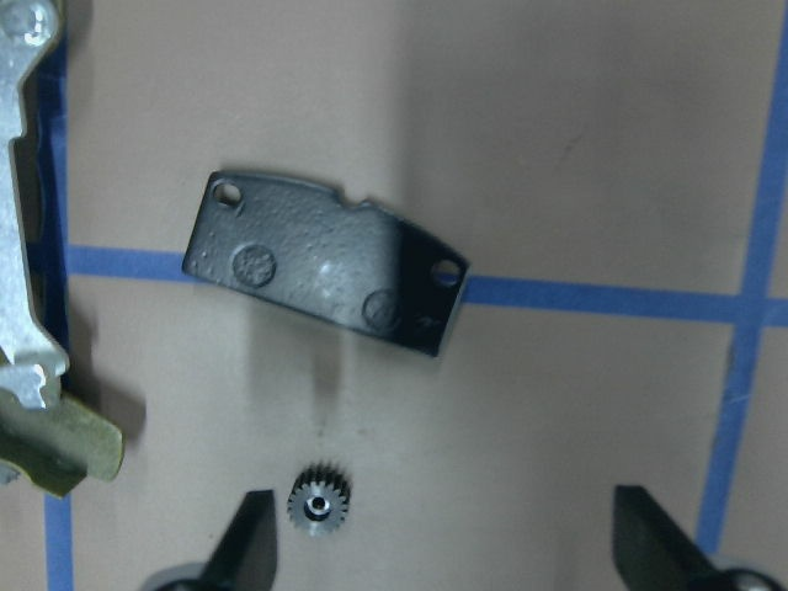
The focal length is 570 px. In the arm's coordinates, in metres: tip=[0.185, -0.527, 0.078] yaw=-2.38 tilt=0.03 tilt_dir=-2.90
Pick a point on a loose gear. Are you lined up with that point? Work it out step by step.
Loose gear: pixel (321, 500)
Going straight down, the gripper lands at: (428, 438)
Gap right in the image ≈ -0.040 m
Gap up in the image ≈ -0.023 m
Image right, in the arm's axes = (cos(yaw), sin(yaw)) = (cos(-2.38), sin(-2.38)) = (-0.724, -0.690)
Image up, in the arm's axes = (-sin(yaw), cos(yaw)) = (0.690, -0.724)
Move = gap right * image right + gap up * image up = -0.040 * (-0.724, -0.690) + (-0.023) * (0.690, -0.724) = (0.013, 0.044) m
Goal = tip + move = (0.185, -0.527) + (0.013, 0.044) = (0.198, -0.483) m
Length of the move = sqrt(0.013^2 + 0.044^2) = 0.046 m
Lined up (within 0.02 m)? 0.046 >= 0.02, so no
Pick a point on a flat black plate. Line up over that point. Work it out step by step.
Flat black plate: pixel (326, 261)
Going straight down, the gripper lands at: (428, 438)
Gap right in the image ≈ -0.033 m
Gap up in the image ≈ 0.066 m
Image right, in the arm's axes = (cos(yaw), sin(yaw)) = (cos(-2.38), sin(-2.38)) = (-0.724, -0.690)
Image up, in the arm's axes = (-sin(yaw), cos(yaw)) = (0.690, -0.724)
Move = gap right * image right + gap up * image up = -0.033 * (-0.724, -0.690) + 0.066 * (0.690, -0.724) = (0.069, -0.025) m
Goal = tip + move = (0.185, -0.527) + (0.069, -0.025) = (0.254, -0.552) m
Length of the move = sqrt(0.069^2 + (-0.025)^2) = 0.073 m
Already lined up (within 0.02 m)? 0.073 >= 0.02, so no
